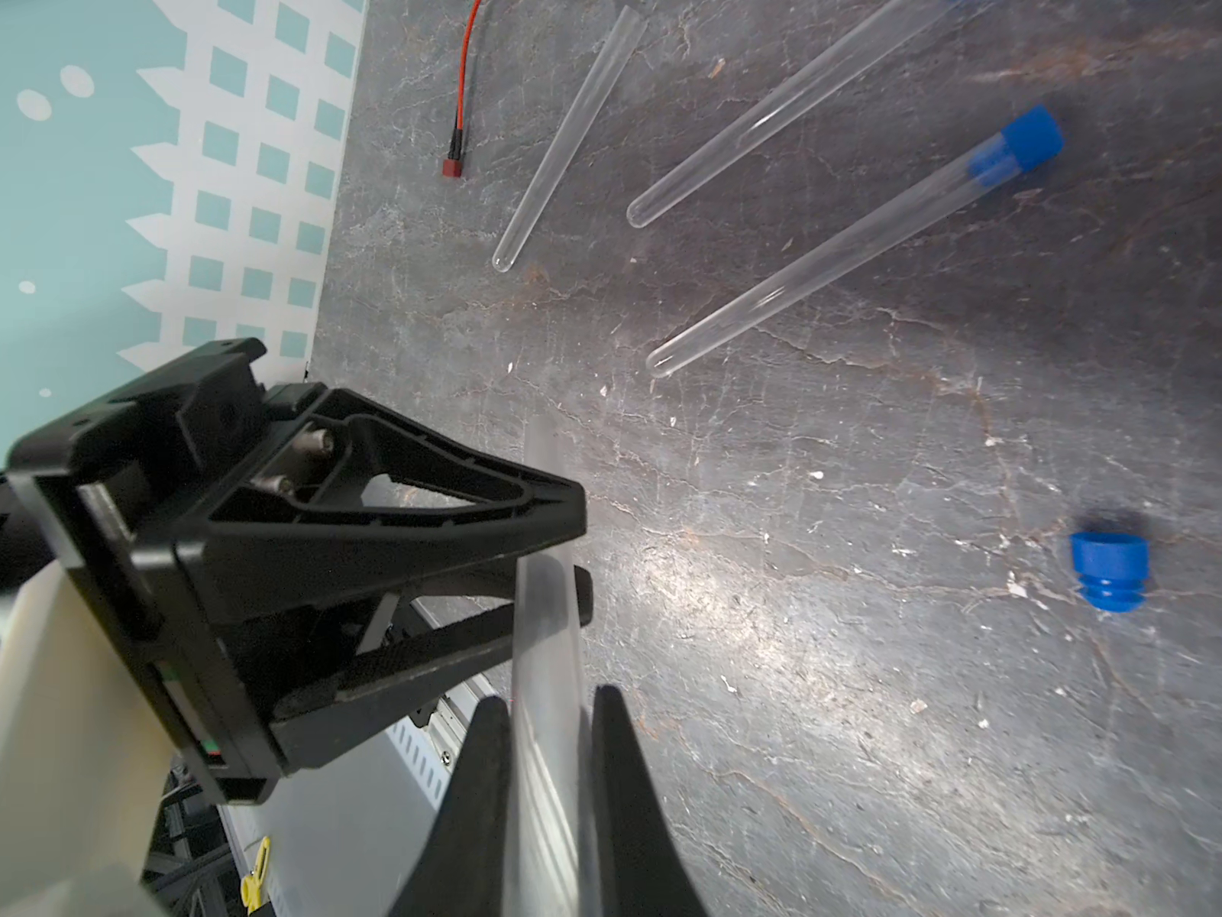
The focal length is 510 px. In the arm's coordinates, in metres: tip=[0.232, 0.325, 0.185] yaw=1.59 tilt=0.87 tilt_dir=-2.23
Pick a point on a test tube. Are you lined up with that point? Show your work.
Test tube: at (545, 635)
Spot straight below the gripper: (813, 582)
Error right in the image ≈ -0.003 m
Error up in the image ≈ 0.016 m, ignoring height (the point only appears below the landing spot because of the viewpoint)
Image right, in the arm's axes = (cos(yaw), sin(yaw)) = (cos(1.59), sin(1.59)) = (-0.019, 1.000)
Image up, in the arm's axes = (-sin(yaw), cos(yaw)) = (-1.000, -0.019)
Move = error right × image right + error up × image up = -0.003 × (-0.019, 1.000) + 0.016 × (-1.000, -0.019) = (-0.016, -0.003) m
Goal = tip + move = (0.232, 0.325) + (-0.016, -0.003) = (0.216, 0.322) m
Length of the move = √((-0.016)² + (-0.003)²) = 0.016 m
Lined up (within 0.02 m)? 0.016 < 0.02, so yes
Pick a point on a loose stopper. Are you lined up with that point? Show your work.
Loose stopper: at (1108, 571)
Spot straight below the gripper: (813, 582)
Error right in the image ≈ 0.085 m
Error up in the image ≈ 0.017 m
Image right, in the arm's axes = (cos(yaw), sin(yaw)) = (cos(1.59), sin(1.59)) = (-0.019, 1.000)
Image up, in the arm's axes = (-sin(yaw), cos(yaw)) = (-1.000, -0.019)
Move = error right × image right + error up × image up = 0.085 × (-0.019, 1.000) + 0.017 × (-1.000, -0.019) = (-0.019, 0.085) m
Goal = tip + move = (0.232, 0.325) + (-0.019, 0.085) = (0.213, 0.410) m
Length of the move = √((-0.019)² + 0.085²) = 0.087 m
Lined up (within 0.02 m)? 0.087 ≥ 0.02, so no
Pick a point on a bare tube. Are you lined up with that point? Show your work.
Bare tube: at (570, 134)
Spot straight below the gripper: (813, 582)
Error right in the image ≈ -0.132 m
Error up in the image ≈ 0.236 m
Image right, in the arm's axes = (cos(yaw), sin(yaw)) = (cos(1.59), sin(1.59)) = (-0.019, 1.000)
Image up, in the arm's axes = (-sin(yaw), cos(yaw)) = (-1.000, -0.019)
Move = error right × image right + error up × image up = -0.132 × (-0.019, 1.000) + 0.236 × (-1.000, -0.019) = (-0.233, -0.136) m
Goal = tip + move = (0.232, 0.325) + (-0.233, -0.136) = (-0.001, 0.189) m
Length of the move = √((-0.233)² + (-0.136)²) = 0.270 m
Lined up (within 0.02 m)? 0.270 ≥ 0.02, so no
